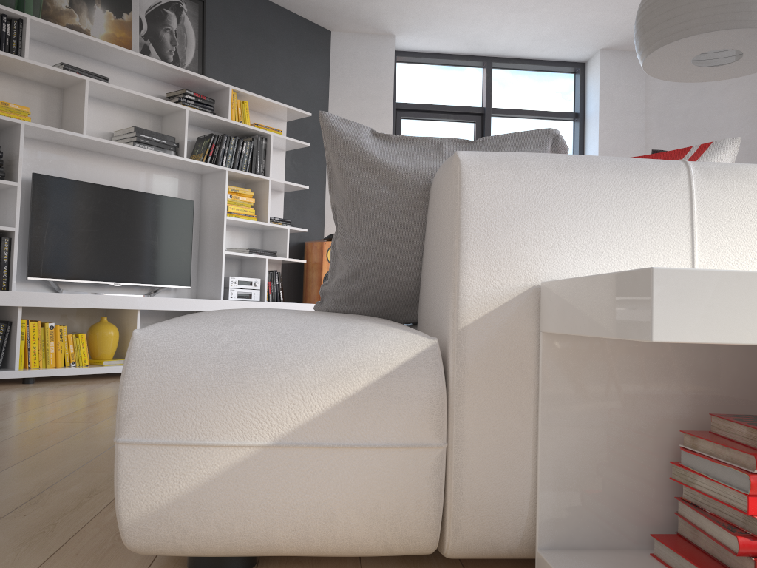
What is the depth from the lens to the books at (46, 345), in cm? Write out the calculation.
Opposite edges: (45, 322), (46, 368)
Physical span across the view ≈ 26.0 cm
Span in pixels = √((46 − 45)² + (368 − 322)²) = 46 px
Focal length ≈ 660 px
Distance = focal length × physical span / span in pixels = 660 × 26.0 / 46 = 373.0 cm
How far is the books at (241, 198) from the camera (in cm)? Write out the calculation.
Opposite edges: (227, 195), (255, 201)
Physical span across the view ≈ 21.0 cm
Span in pixels = √((255 − 227)² + (201 − 195)²) = 29 px
Distance = focal length × physical span / span in pixels = 660 × 21.0 / 29 = 477.9 cm
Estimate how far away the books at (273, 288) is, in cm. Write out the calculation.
Opposite edges: (272, 270), (273, 301)
Physical span across the view ≈ 24.0 cm
Span in pixels = √((273 − 272)² + (301 − 270)²) = 31 px
Distance = focal length × physical span / span in pixels = 660 × 24.0 / 31 = 511.0 cm
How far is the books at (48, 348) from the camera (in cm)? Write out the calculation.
Opposite edges: (48, 322), (49, 368)
Physical span across the view ≈ 26.1 cm
Span in pixels = √((49 − 48)² + (368 − 322)²) = 46 px
Distance = focal length × physical span / span in pixels = 660 × 26.1 / 46 = 374.5 cm
